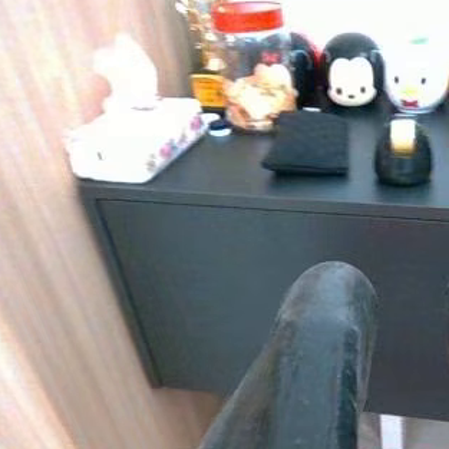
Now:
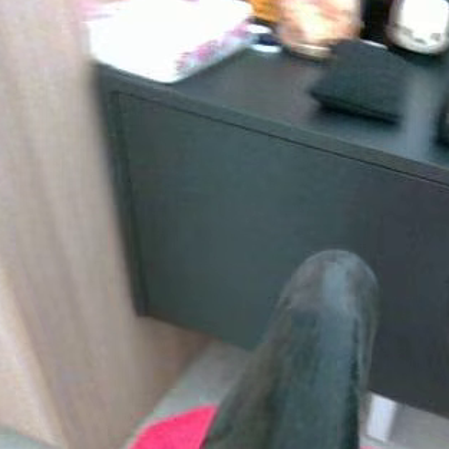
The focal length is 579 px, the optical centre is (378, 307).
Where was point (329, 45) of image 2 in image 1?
[272, 118]
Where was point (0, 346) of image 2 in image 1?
[39, 440]
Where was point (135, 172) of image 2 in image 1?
[128, 263]
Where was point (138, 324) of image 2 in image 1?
[155, 396]
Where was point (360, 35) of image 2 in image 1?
[297, 104]
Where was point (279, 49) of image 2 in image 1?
[230, 131]
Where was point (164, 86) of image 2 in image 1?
[139, 186]
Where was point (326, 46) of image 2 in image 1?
[270, 120]
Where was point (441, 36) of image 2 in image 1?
[368, 88]
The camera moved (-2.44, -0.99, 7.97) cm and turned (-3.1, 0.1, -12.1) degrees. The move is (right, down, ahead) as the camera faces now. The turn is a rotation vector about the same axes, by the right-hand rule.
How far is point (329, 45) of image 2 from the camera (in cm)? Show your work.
Same point in image 1: (272, 118)
Lens distortion: small
With the camera's turn undone = (272, 118) rotated by (3.1, -0.1, 12.1) degrees = (315, 64)
Parallax in y = 64 - 45 = 19 px
Pixels from centre = 64 - 307 = -243 px
Depth = (focal length * move down - pixels from centre * move ahead) / parallax = (579 * (-0.99) - (-243) * 7.97) / 19 = (-573.21 - (-1936.71)) / 19 = 1363.5 / 19 = 71.8 cm
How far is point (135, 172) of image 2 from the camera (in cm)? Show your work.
Same point in image 1: (128, 263)
Lens distortion: small
With the camera's turn undone = (128, 263) rotated by (3.1, -0.1, 12.1) degrees = (143, 179)
Parallax in x = 143 - 135 = 8 px, too small to triangulate
Depth ~ 65.3 cm
